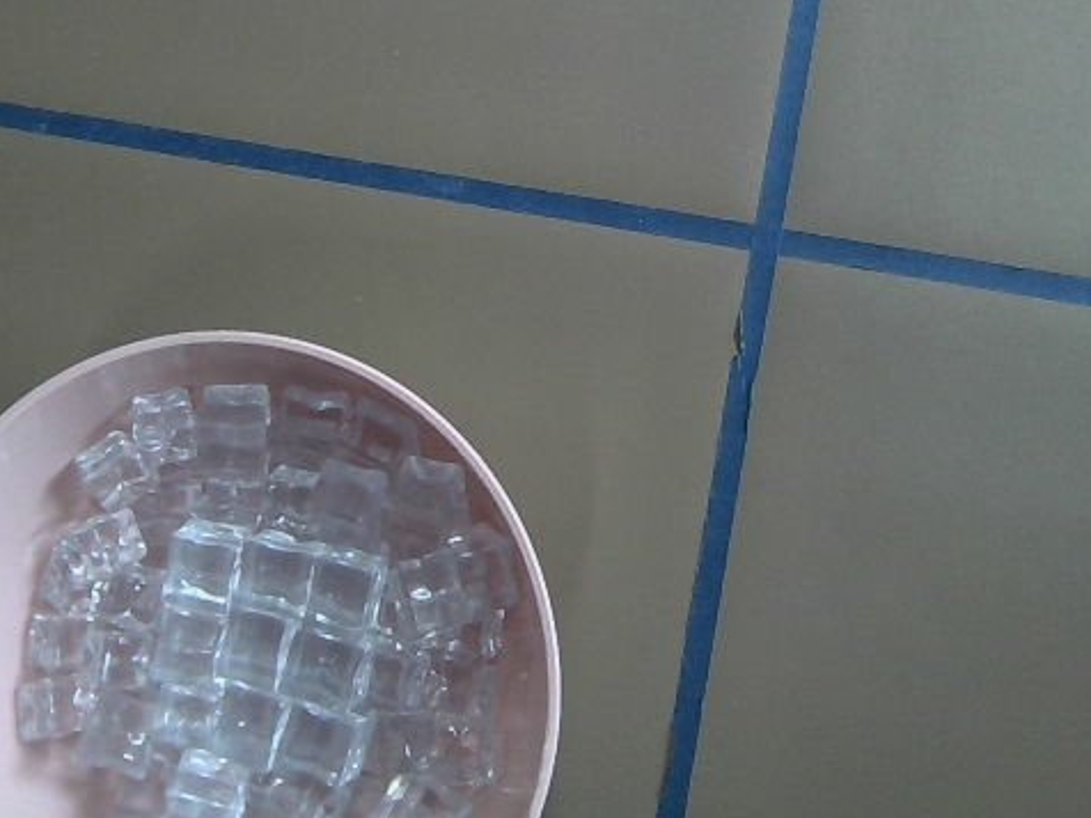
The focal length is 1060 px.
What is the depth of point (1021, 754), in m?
0.377
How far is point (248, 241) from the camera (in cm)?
41.5
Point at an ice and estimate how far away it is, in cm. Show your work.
Pixel: (49, 713)
Opposite edges: (46, 676), (51, 737)
Apparent size = sqrt((51 - 46)^2 + (737 - 676)^2) = 61 px
Actual size ≈ 2.0 cm
Distance from the camera = focal length * actual size / apparent size = 1060 * 2.0 / 61 = 34.8 cm
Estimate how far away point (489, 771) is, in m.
0.343
